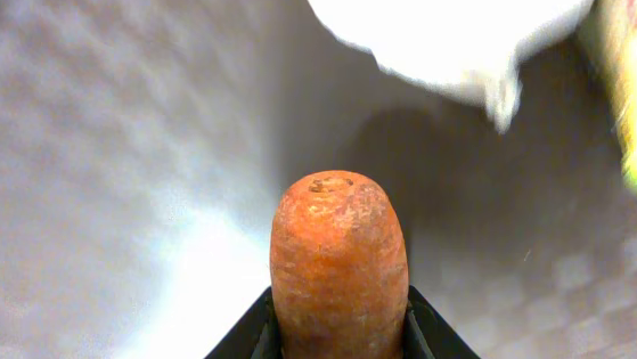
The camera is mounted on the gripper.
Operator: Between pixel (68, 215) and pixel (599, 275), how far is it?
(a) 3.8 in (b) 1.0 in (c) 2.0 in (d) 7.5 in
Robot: d
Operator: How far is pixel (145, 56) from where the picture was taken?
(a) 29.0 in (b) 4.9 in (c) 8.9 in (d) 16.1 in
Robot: b
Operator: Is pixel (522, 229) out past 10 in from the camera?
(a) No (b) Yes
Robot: a
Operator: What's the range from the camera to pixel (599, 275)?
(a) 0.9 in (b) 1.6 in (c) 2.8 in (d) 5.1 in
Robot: d
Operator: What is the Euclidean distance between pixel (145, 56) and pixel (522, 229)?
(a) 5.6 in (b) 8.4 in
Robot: a
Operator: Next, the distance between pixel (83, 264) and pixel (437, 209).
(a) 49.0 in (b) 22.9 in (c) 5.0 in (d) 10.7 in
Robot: c
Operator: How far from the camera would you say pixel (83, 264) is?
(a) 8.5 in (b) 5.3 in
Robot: b
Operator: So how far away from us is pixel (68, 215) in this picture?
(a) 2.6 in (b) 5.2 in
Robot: b
